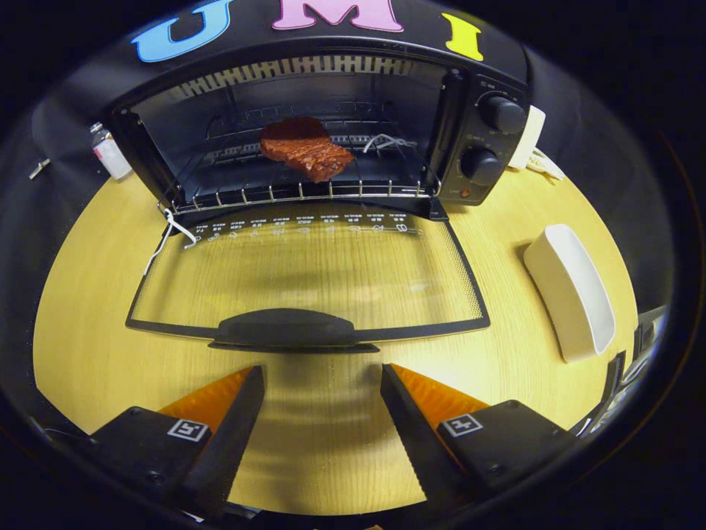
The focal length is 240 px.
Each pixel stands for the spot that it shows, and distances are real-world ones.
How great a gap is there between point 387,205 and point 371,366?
0.16 metres

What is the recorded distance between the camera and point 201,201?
19.0 cm

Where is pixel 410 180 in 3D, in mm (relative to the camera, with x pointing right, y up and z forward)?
(57, 92, 214)

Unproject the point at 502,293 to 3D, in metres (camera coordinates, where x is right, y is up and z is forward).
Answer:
(0.149, -0.029, 0.204)

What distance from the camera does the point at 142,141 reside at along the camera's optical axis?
4.38 inches

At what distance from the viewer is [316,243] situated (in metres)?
0.21

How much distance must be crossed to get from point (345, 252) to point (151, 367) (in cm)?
21.9

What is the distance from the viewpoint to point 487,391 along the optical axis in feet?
0.50

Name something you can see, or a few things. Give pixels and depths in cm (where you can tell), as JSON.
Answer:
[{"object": "black toaster oven", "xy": [472, 140], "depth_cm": 14.9}, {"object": "white rectangular dish", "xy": [569, 291]}, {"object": "small white bottle", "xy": [109, 153]}, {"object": "wire rack", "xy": [296, 193]}, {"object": "table", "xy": [75, 309]}]

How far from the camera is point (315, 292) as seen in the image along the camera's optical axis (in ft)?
0.62

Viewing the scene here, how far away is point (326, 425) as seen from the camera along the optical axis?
0.14 metres

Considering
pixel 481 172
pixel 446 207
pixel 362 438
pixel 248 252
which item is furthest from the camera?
pixel 446 207

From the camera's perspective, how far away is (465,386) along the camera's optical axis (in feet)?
0.51

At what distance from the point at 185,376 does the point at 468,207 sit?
35.3 centimetres

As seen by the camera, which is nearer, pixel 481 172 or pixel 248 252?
pixel 481 172

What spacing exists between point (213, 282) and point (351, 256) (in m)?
0.13

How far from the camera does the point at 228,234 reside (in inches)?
8.46

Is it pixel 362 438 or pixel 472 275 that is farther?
pixel 472 275
